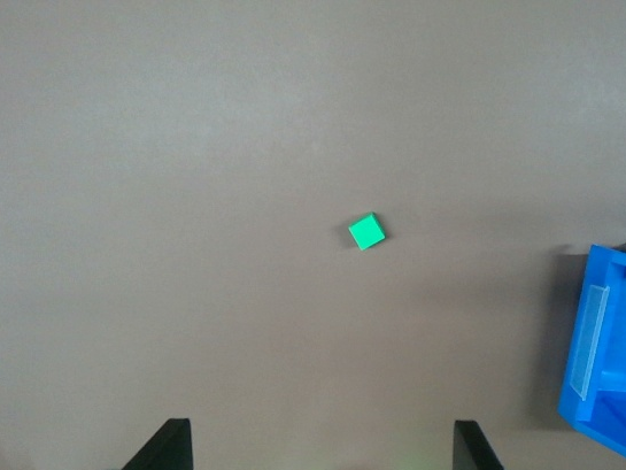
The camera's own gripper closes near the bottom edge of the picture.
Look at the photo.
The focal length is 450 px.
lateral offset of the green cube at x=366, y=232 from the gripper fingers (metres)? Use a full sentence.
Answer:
Compared with the fingertips, the green cube at x=366, y=232 sits off to the side by 0.030 m right.
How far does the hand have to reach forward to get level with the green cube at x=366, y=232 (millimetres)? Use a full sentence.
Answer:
Depth-wise, along the approach, the green cube at x=366, y=232 lies in front of the fingers by 427 mm.
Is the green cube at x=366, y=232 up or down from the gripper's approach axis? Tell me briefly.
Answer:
You'd move up.
